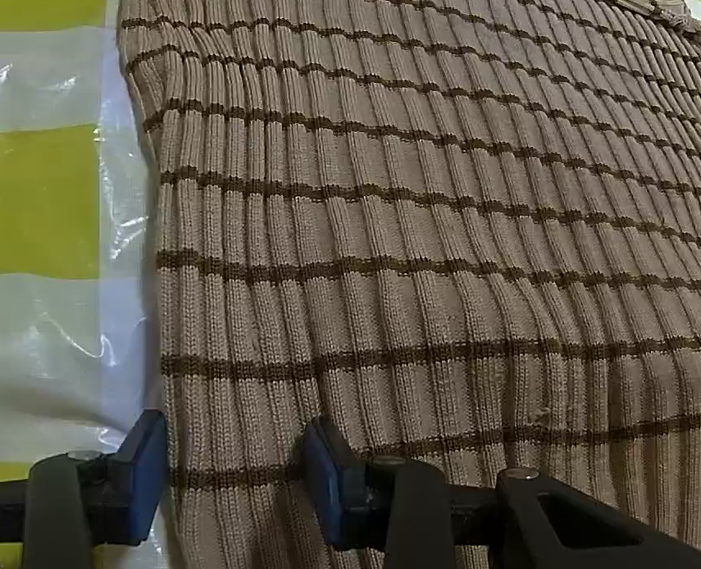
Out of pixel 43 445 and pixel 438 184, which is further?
pixel 438 184

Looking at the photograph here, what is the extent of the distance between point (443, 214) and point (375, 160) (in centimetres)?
3.0

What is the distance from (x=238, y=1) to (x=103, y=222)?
113 millimetres

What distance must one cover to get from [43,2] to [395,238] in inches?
6.77

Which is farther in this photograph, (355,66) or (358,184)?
(355,66)

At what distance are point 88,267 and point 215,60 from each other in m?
0.089

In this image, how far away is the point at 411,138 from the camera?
21.8 centimetres

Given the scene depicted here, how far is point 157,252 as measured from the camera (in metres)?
0.170

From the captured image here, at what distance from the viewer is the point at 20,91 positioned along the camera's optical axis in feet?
0.616

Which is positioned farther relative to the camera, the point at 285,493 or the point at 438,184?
the point at 438,184

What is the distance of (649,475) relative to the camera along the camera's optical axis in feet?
0.600

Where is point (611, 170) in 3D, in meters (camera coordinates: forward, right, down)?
(0.243, 0.113, -0.048)

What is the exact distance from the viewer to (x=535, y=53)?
26.8cm

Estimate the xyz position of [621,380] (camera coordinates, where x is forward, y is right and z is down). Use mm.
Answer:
(189, 92, 31)

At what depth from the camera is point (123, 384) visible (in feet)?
0.524

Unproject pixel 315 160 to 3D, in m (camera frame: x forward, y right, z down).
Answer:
(0.198, -0.011, -0.041)

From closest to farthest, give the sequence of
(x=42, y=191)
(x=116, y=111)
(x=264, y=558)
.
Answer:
1. (x=264, y=558)
2. (x=42, y=191)
3. (x=116, y=111)

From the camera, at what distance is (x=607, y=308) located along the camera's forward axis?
0.203 metres

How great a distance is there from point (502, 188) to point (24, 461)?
0.183 meters

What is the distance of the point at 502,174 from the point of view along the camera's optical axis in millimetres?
224

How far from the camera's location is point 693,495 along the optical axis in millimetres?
183

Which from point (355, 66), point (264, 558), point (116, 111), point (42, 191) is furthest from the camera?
point (355, 66)

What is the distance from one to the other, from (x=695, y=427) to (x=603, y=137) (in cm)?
13.2
